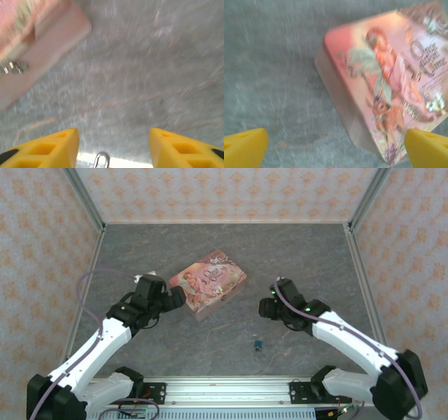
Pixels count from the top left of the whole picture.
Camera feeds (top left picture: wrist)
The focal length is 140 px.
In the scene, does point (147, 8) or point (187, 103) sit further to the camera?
point (147, 8)

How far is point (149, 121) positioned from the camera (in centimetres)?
19.2

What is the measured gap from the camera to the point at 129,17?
21.9 cm

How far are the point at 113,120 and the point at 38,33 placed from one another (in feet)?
0.514

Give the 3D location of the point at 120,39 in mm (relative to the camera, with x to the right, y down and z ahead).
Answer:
(11, -70, 219)

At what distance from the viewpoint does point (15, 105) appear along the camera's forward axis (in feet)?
0.846

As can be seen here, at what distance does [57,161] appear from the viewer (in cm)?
6.2

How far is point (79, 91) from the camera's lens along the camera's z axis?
0.226 m

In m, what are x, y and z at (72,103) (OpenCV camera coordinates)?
(-0.068, 0.034, 0.227)

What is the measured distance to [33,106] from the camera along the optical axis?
24.7 cm

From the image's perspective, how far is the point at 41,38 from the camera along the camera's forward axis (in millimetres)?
181

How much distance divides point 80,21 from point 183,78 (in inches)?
6.62

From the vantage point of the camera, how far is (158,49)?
0.201 metres

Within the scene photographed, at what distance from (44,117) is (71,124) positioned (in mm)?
54

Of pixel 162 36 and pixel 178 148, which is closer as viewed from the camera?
pixel 178 148

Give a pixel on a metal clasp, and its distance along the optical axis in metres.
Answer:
[14, 66], 0.190 metres

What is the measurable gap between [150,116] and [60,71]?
6.64 inches
